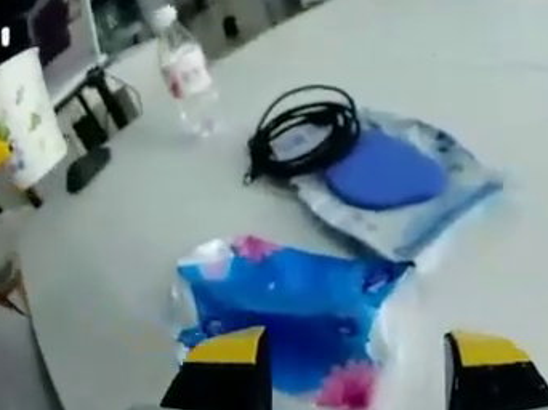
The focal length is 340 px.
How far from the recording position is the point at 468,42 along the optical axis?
0.40 metres

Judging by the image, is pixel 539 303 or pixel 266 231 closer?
pixel 539 303

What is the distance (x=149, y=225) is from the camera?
1.095ft

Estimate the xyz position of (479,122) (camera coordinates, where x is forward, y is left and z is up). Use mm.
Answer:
(261, -184, 76)

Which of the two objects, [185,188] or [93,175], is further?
[93,175]

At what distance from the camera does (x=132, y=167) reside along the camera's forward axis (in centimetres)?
46.4

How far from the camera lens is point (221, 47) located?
14.024 ft

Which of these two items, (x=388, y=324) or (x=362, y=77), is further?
(x=362, y=77)

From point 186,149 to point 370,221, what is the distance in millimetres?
290

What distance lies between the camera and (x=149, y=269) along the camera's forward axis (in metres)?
0.28

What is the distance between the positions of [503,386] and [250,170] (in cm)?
28.5

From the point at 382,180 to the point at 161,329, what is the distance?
19.8 cm

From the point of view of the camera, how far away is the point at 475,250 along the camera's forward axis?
0.583 feet

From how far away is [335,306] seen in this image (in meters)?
0.15

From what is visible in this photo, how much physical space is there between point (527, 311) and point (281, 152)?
0.811ft

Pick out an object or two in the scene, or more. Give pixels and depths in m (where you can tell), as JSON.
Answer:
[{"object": "coiled black cable", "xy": [305, 127]}, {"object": "bottle", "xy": [188, 72], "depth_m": 0.379}, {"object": "plastic bag", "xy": [401, 228], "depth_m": 0.202}]

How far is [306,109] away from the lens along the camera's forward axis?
34.2 centimetres

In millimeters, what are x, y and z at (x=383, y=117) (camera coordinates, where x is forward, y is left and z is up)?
(300, -102, 83)
